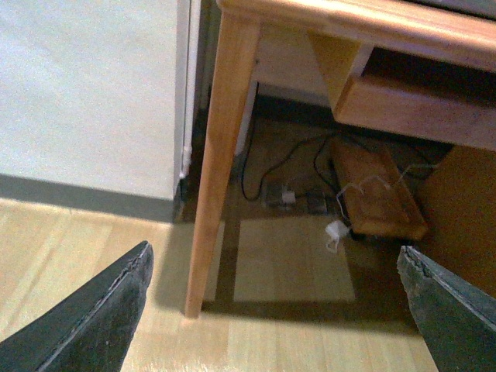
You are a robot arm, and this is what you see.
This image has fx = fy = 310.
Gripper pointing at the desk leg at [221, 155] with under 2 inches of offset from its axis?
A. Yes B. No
B. No
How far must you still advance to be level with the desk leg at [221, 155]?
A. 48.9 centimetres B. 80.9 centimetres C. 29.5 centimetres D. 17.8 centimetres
C. 29.5 centimetres
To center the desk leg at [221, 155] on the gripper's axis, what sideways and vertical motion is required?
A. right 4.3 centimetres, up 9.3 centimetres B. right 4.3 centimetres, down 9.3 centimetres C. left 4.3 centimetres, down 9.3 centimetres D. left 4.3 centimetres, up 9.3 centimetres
C. left 4.3 centimetres, down 9.3 centimetres
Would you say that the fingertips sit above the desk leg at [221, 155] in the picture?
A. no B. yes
A. no
